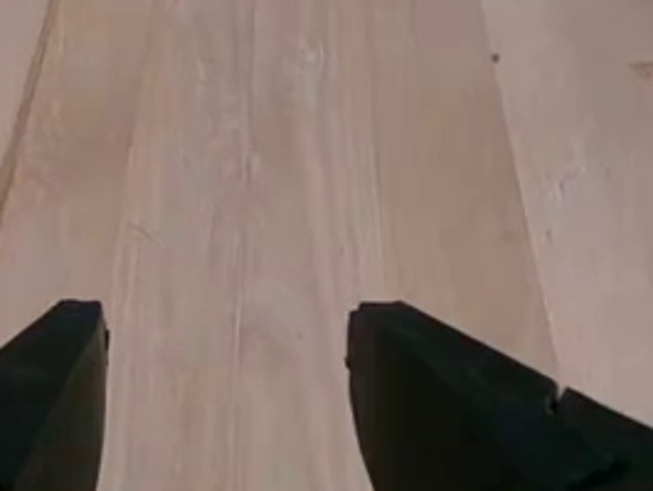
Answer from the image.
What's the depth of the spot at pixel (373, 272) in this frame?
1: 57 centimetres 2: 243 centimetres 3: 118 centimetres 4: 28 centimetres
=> 4: 28 centimetres
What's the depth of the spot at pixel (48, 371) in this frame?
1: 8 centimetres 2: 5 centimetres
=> 1: 8 centimetres
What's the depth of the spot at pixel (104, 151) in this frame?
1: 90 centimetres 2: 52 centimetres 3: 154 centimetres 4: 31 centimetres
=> 4: 31 centimetres
